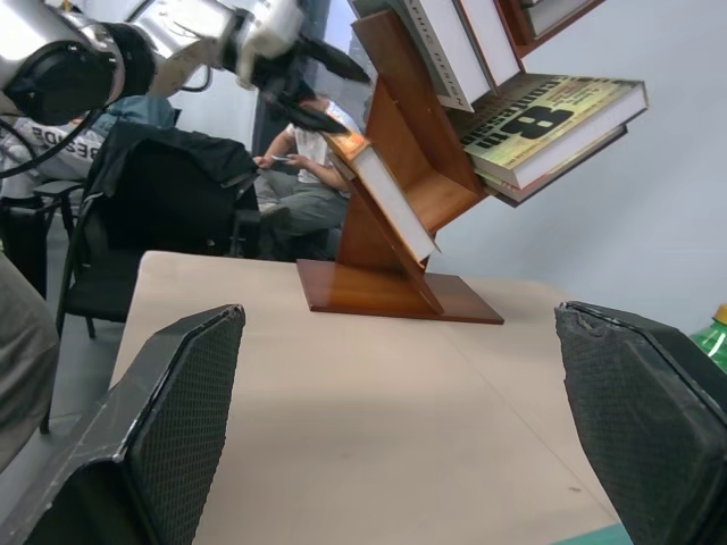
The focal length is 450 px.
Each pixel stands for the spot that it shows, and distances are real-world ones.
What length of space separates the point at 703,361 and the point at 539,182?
1.486ft

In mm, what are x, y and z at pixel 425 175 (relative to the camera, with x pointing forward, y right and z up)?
(703, 109, 151)

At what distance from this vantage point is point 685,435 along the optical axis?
6.0cm

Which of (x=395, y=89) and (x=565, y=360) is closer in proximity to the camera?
(x=565, y=360)

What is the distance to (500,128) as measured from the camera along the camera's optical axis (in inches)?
21.43

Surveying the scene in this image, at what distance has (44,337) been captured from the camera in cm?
72.7

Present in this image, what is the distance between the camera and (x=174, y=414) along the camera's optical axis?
6.6 centimetres

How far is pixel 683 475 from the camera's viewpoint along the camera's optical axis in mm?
61

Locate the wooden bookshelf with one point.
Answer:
[398, 243]

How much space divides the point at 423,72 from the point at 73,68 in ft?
1.145

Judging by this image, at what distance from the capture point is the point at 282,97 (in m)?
0.454

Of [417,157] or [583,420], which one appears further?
[417,157]

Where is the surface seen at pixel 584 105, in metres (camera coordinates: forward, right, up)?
(0.474, 0.245, 0.179)

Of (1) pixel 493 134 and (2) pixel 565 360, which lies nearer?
(2) pixel 565 360

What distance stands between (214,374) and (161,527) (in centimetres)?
2.6

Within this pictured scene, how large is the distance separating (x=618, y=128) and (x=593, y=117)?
1.46 inches

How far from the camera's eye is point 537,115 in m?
0.515

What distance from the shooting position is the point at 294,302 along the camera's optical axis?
60.1 centimetres
